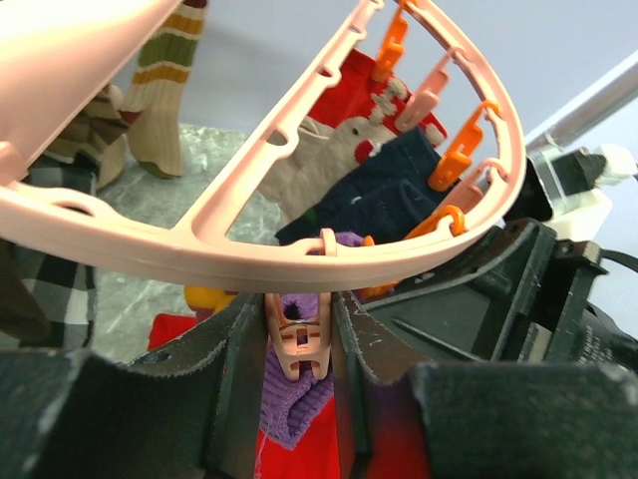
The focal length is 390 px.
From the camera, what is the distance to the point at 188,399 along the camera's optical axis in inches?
2.06

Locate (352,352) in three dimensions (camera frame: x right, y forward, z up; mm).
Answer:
(7, 81, -23)

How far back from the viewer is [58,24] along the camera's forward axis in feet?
0.37

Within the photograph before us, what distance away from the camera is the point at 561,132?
0.31 metres

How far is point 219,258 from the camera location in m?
0.09

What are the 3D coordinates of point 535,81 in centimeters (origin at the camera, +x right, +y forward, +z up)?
(40.8, 72.2, 30.0)

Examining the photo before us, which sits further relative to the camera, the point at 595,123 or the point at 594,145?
the point at 594,145

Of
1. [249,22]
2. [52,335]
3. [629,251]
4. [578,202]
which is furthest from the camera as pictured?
[629,251]

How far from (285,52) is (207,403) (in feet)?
1.95

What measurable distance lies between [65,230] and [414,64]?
658 millimetres

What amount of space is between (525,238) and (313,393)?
127mm

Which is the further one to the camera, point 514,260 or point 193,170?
point 193,170

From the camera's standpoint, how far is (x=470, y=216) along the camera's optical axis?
6.36 inches

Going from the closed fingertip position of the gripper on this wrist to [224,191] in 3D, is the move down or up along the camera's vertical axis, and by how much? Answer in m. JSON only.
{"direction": "up", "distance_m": 0.033}

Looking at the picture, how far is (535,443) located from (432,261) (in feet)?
0.35

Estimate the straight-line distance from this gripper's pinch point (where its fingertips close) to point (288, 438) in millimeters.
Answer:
70

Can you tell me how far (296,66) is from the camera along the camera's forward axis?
1.956 ft

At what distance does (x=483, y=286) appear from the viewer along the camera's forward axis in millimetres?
191

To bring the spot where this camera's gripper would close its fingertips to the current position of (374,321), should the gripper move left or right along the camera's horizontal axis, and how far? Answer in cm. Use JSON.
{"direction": "right", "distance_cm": 2.1}

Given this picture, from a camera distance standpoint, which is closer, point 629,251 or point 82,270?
point 82,270

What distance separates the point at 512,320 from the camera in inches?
7.24

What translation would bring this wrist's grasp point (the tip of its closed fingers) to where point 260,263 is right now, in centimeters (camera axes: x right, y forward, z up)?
(-0.8, -5.1, 1.2)

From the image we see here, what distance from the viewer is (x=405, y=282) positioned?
0.657 feet

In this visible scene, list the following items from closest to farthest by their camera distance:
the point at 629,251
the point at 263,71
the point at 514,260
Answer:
the point at 514,260
the point at 263,71
the point at 629,251

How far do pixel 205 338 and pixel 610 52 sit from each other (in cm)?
89.3

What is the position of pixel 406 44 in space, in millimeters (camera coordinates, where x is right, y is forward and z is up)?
(137, 597, 305)

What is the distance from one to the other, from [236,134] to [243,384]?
2.113 feet
